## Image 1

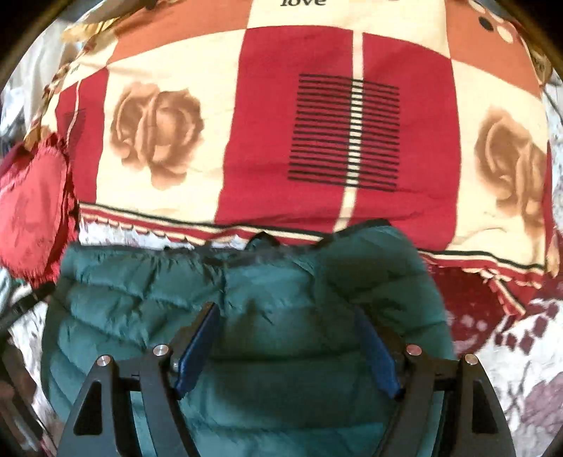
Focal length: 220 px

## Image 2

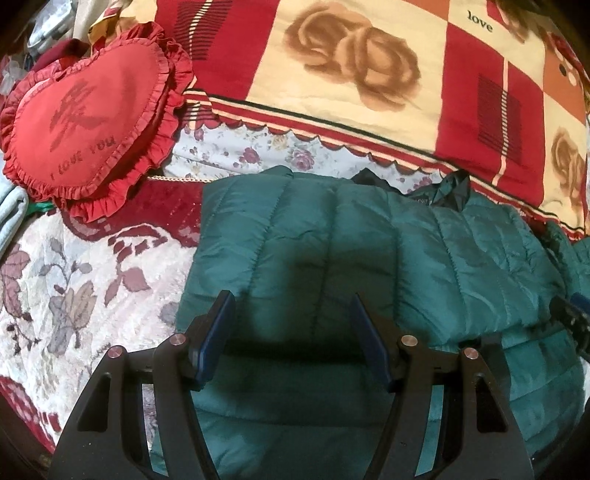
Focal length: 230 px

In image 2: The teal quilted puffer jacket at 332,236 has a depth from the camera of 0.160 m.
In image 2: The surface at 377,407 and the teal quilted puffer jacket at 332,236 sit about 0.118 m from each other.
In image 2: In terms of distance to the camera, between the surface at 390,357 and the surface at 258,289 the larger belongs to the surface at 258,289.
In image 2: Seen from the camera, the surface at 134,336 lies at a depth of 0.157 m.
